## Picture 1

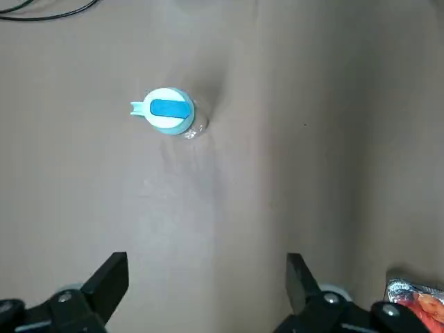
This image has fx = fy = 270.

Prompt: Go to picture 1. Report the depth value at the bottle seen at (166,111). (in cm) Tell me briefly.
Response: Around 35.4 cm.

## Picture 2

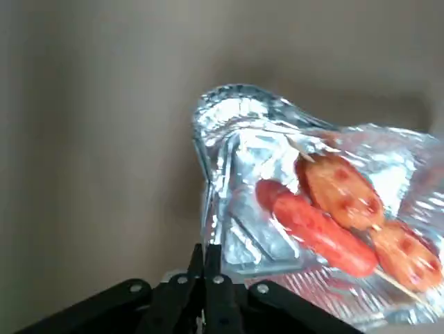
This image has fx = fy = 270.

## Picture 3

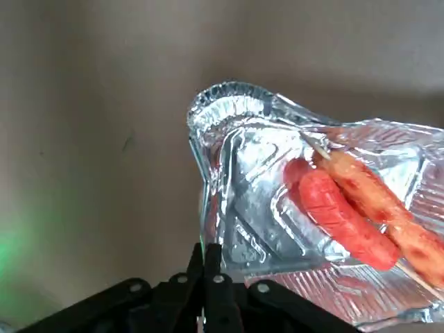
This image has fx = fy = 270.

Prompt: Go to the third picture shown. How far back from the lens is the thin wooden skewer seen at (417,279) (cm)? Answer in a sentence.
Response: The depth is 18.2 cm.

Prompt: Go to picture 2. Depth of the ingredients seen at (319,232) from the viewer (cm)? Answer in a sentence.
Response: I'd estimate 17.5 cm.

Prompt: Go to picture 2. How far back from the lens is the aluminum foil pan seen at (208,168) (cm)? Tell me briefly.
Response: Somewhere near 16.6 cm.

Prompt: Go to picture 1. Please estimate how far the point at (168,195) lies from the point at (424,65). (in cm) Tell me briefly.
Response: approx 58.1 cm

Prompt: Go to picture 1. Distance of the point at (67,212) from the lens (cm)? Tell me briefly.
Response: About 57.4 cm from the camera.

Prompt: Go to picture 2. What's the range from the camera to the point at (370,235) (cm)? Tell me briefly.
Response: Around 17.7 cm.

